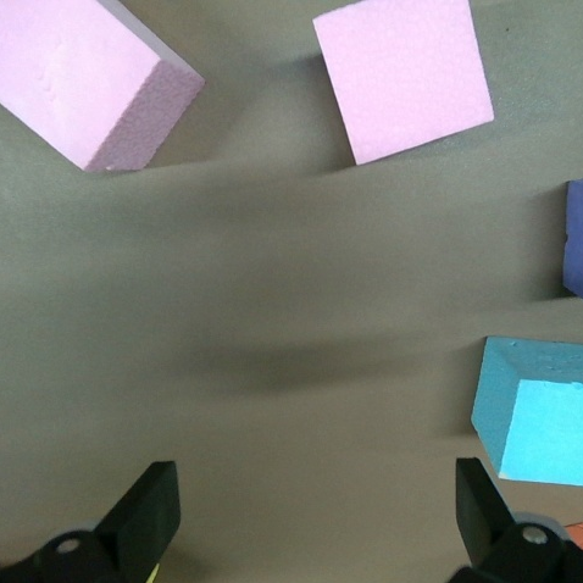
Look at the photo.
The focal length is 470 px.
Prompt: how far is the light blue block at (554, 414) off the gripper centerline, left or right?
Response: About 4.5 inches right, I think.

